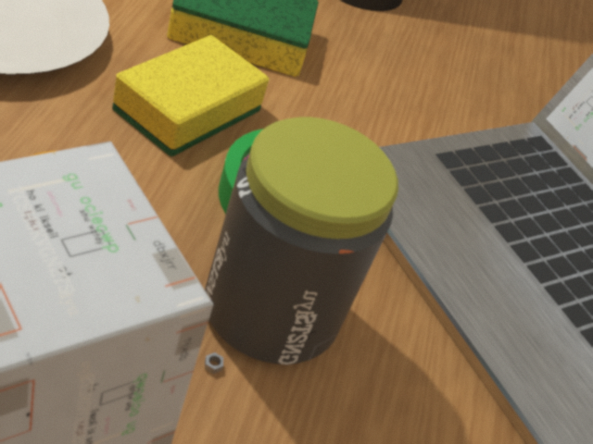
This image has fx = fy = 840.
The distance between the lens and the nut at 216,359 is 46.7 centimetres.
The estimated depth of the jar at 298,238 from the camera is 40.5 centimetres.
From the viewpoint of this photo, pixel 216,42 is 62.7 centimetres away.
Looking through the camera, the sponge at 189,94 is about 57.5 centimetres away.
